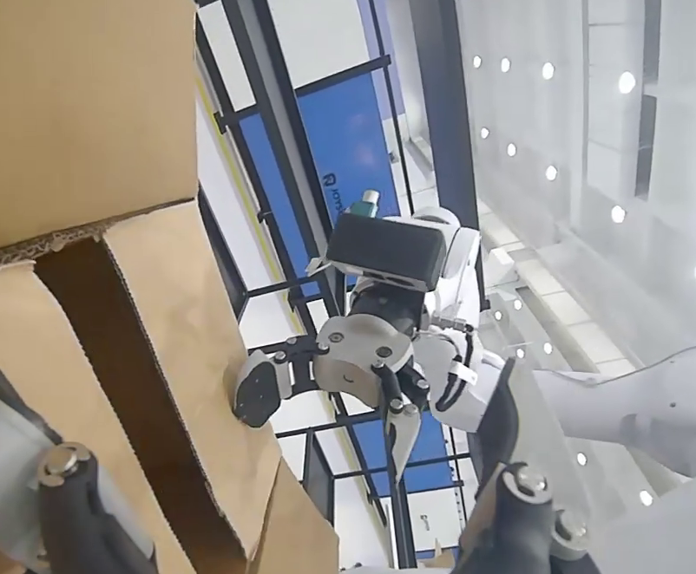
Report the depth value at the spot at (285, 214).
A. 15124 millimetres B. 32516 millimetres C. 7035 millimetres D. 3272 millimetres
D

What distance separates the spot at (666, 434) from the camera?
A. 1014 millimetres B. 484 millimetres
B

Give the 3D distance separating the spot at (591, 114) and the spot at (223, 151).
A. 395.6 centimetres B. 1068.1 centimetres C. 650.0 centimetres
A

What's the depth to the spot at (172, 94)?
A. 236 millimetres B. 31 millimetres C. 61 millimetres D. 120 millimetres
A

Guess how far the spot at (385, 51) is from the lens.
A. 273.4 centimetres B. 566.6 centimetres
A

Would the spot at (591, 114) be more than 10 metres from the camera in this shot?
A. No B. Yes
A

